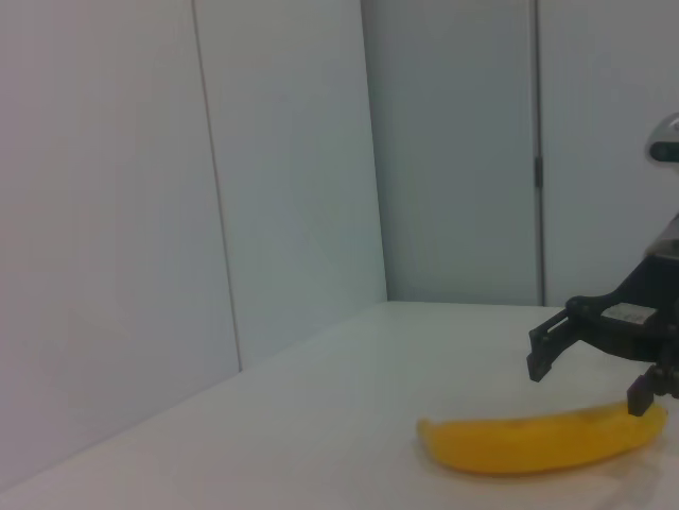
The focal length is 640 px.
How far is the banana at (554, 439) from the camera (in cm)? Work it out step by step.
Physical span ≈ 17.9 cm
Edges: (428, 450), (661, 431)
Span in the image = √((661 − 428)² + (450 − 431)²) = 234 px
Depth = focal length × physical span ÷ span in the image = 640 × 17.9 ÷ 234 = 49.0 cm
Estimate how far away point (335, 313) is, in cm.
93.9
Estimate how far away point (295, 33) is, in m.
0.83
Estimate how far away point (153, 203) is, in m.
0.64
